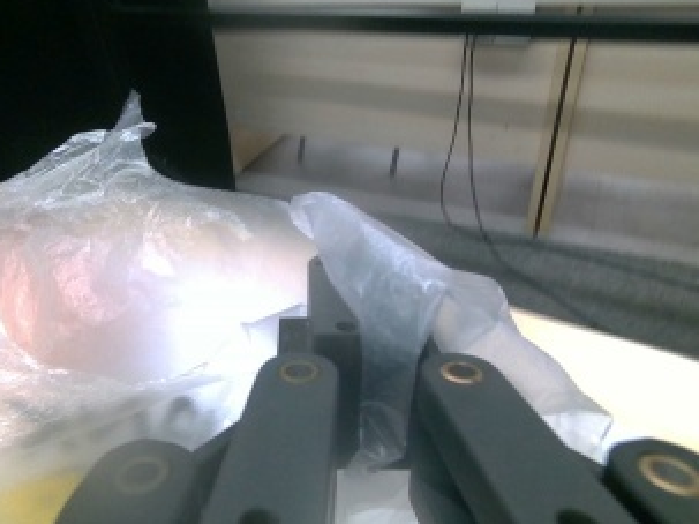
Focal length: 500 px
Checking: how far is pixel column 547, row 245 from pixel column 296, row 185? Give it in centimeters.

94.2 centimeters

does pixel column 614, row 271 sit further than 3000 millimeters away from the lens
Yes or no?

no

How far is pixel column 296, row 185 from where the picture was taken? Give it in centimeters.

198.8 centimeters

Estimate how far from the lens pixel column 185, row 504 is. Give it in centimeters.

5.2 centimeters

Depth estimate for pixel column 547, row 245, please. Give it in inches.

62.5 inches

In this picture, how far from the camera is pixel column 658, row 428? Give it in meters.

0.375 meters

